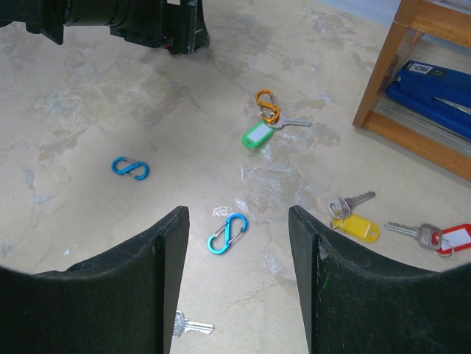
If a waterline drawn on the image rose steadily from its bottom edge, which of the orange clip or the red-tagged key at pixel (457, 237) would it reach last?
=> the orange clip
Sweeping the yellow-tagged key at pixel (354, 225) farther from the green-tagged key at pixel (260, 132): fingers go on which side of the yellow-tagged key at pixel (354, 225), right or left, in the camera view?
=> left
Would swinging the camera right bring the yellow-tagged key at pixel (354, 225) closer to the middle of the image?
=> yes
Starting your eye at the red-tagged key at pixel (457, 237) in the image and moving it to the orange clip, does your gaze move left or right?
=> left
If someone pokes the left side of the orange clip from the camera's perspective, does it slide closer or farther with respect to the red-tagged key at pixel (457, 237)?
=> closer
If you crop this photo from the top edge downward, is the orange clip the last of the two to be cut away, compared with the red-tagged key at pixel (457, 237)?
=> no
